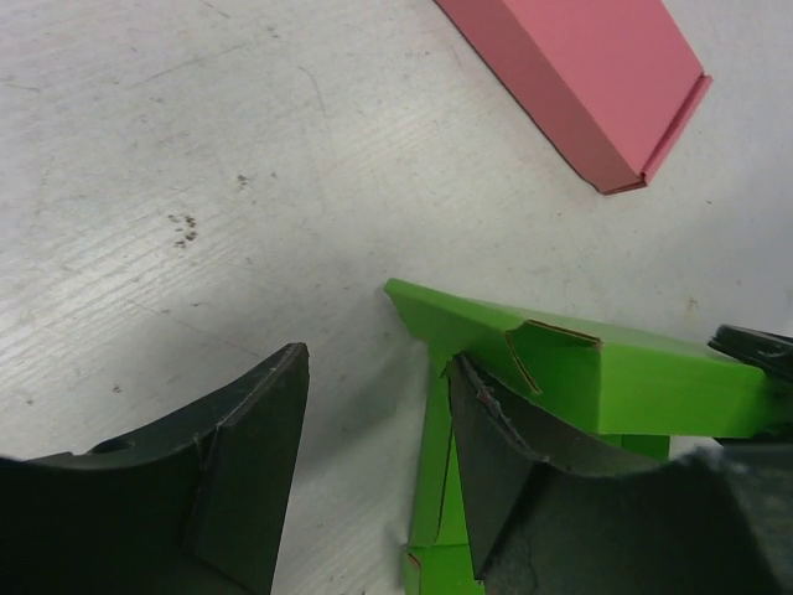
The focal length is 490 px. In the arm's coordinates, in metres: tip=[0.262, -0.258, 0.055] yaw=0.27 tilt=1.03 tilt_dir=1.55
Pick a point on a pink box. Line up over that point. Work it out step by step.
Pink box: pixel (607, 74)
Spot straight below the gripper: (336, 355)
Offset right in the image ≈ 0.113 m
Offset up in the image ≈ 0.123 m
Image right, in the arm's axes = (cos(yaw), sin(yaw)) = (cos(0.27), sin(0.27)) = (0.964, 0.267)
Image up, in the arm's axes = (-sin(yaw), cos(yaw)) = (-0.267, 0.964)
Move = offset right · image right + offset up · image up = 0.113 · (0.964, 0.267) + 0.123 · (-0.267, 0.964) = (0.076, 0.149) m
New position = tip + move = (0.262, -0.258) + (0.076, 0.149) = (0.338, -0.109) m
Distance to move = √(0.076² + 0.149²) = 0.167 m
Lined up before moving (within 0.02 m)? 0.167 ≥ 0.02, so no
